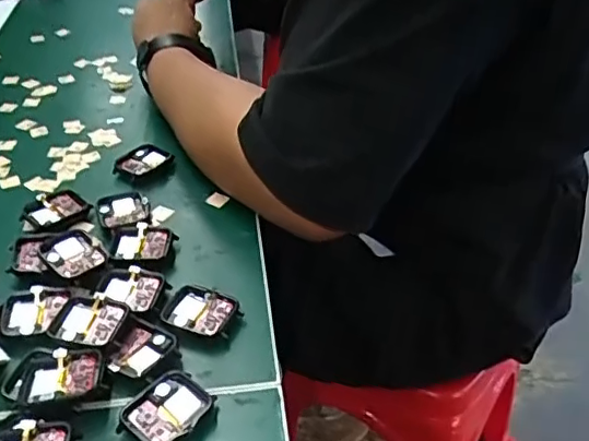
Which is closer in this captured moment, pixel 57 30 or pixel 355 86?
pixel 355 86

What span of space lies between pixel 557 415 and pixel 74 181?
41.85 inches

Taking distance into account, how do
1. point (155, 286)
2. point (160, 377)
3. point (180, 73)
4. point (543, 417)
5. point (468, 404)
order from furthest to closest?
point (543, 417), point (468, 404), point (180, 73), point (155, 286), point (160, 377)

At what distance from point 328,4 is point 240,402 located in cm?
23.5

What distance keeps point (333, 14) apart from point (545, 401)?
109.6cm

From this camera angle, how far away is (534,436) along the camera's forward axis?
1.15 metres

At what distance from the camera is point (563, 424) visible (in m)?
1.18

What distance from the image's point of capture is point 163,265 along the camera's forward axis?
0.43 m

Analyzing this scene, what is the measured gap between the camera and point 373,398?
737mm

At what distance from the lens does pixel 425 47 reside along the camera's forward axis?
1.314 feet

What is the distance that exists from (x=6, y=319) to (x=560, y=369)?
1.19 meters

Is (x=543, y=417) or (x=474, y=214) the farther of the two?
(x=543, y=417)

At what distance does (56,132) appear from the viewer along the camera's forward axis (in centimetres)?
58.1

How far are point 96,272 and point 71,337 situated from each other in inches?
2.34

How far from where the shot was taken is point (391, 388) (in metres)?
0.70

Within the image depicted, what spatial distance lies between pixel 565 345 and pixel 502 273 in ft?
2.69

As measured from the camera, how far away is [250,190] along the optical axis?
0.45m

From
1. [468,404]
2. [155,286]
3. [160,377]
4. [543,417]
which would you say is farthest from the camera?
[543,417]

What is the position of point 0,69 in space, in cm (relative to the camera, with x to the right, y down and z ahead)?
(-33.0, -17.0, 69.1)

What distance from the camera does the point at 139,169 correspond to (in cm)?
51.7

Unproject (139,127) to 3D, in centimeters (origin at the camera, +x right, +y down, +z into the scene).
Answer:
(-15.3, -9.2, 60.8)

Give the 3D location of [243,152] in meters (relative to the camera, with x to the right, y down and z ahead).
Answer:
(-0.036, -0.048, 0.431)

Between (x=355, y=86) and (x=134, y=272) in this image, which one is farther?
(x=134, y=272)
